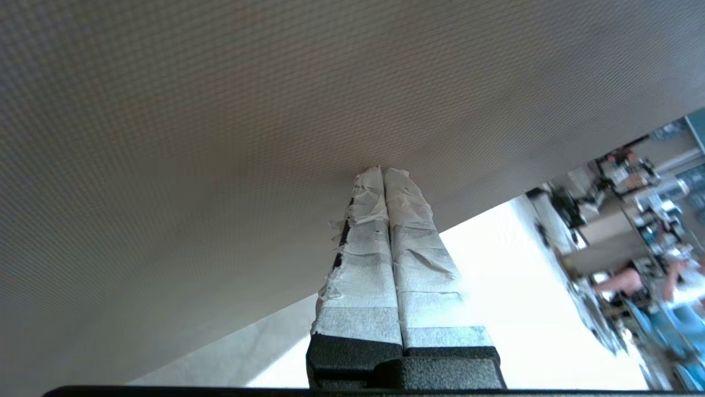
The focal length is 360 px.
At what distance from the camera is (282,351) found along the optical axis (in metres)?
0.948

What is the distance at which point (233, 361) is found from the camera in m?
0.843

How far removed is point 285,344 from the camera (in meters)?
0.967

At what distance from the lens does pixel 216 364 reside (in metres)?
0.813

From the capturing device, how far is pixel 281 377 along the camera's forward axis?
91.2 centimetres
